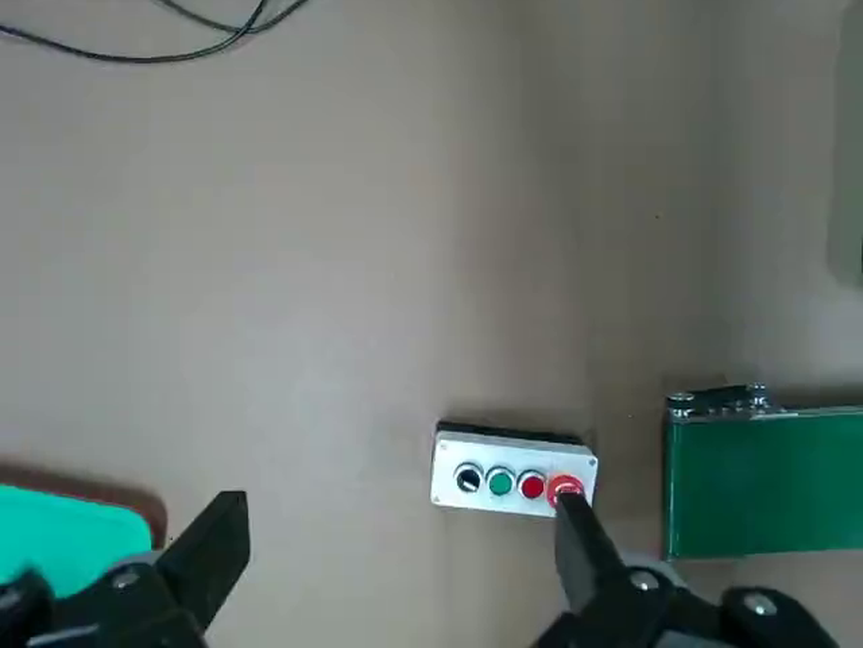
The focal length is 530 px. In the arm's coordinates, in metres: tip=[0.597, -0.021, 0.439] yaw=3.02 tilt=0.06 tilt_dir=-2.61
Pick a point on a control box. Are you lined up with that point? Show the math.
Control box: pixel (513, 478)
Spot straight below the gripper: (415, 340)
Error right in the picture ≈ 0.100 m
Error up in the picture ≈ -0.136 m
Picture right, in the arm's axes = (cos(yaw), sin(yaw)) = (cos(3.02), sin(3.02)) = (-0.993, 0.121)
Picture up, in the arm's axes = (-sin(yaw), cos(yaw)) = (-0.121, -0.993)
Move = error right · picture right + error up · picture up = 0.100 · (-0.993, 0.121) + (-0.136) · (-0.121, -0.993) = (-0.083, 0.147) m
Goal = tip + move = (0.597, -0.021) + (-0.083, 0.147) = (0.514, 0.126) m
Length of the move = √((-0.083)² + 0.147²) = 0.169 m
Lined up (within 0.02 m)? 0.169 ≥ 0.02, so no
